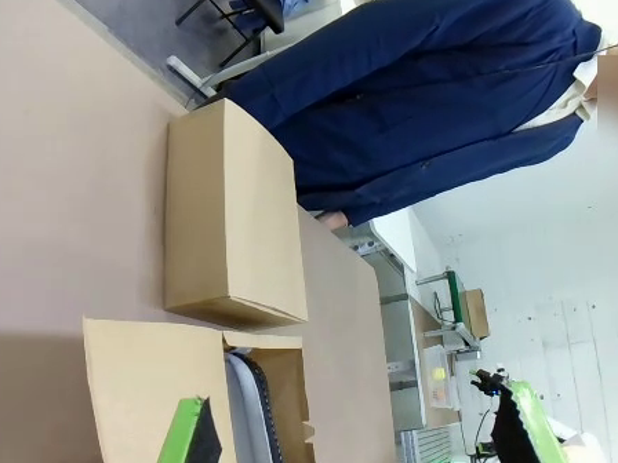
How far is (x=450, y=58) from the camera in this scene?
0.792 metres

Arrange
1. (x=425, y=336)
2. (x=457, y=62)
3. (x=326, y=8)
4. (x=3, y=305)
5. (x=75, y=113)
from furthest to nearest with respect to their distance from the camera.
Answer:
(x=326, y=8) > (x=425, y=336) > (x=457, y=62) > (x=75, y=113) > (x=3, y=305)

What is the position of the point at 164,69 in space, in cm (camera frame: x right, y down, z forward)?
(-59.7, -67.6, 195.0)

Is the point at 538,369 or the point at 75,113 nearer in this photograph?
the point at 75,113

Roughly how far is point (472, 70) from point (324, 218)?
1.486 feet

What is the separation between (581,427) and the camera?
9.504ft

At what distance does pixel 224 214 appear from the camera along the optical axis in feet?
1.702

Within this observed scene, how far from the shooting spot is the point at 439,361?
89.28 inches

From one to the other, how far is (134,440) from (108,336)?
0.228 ft

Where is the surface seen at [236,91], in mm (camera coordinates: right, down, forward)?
(-127, -246, 850)

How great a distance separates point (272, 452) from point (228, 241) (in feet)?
0.736

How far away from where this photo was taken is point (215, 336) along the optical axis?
44.7 cm

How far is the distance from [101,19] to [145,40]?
0.832 feet

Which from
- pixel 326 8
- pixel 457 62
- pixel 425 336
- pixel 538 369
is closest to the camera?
pixel 457 62

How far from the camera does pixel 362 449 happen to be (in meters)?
0.961

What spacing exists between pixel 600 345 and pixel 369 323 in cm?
270.3

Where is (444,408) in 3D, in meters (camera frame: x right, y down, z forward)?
(0.638, 0.829, 2.191)

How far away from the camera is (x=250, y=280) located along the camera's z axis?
0.530 m

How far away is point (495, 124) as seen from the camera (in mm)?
835

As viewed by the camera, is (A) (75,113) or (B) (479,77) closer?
(A) (75,113)

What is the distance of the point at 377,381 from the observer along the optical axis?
1156 mm

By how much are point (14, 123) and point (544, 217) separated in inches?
149.46

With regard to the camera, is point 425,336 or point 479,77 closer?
point 479,77
